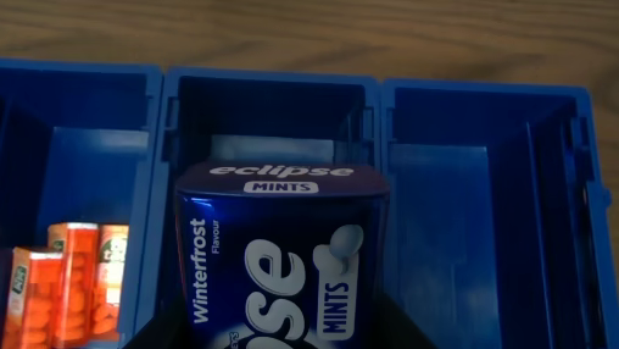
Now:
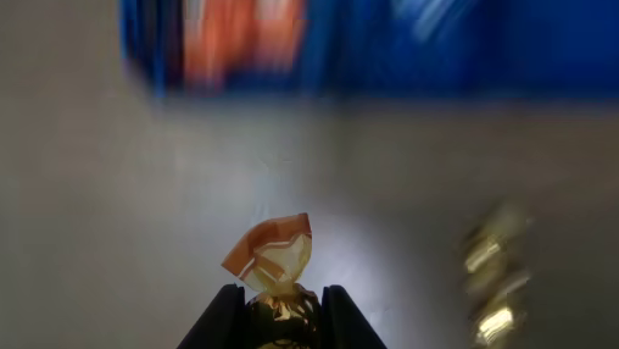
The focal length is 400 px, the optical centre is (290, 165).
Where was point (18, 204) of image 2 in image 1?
out of view
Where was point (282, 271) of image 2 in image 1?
moved
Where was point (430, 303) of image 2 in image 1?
out of view
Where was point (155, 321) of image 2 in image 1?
out of view
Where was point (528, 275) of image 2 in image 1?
out of view
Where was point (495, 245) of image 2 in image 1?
out of view
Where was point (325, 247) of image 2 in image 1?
out of view
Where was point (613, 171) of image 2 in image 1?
out of view
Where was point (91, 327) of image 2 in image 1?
out of view
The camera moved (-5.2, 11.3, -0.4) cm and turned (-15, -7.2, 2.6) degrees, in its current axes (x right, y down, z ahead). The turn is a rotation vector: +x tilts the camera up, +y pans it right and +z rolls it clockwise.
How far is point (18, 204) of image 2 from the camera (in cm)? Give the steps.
Match in image 1: out of view, so can't triangulate
Depth by eye ≈ 28.2 cm
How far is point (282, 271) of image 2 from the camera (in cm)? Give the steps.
Match in image 1: it moved, so can't triangulate
Depth by eye ≈ 8.6 cm
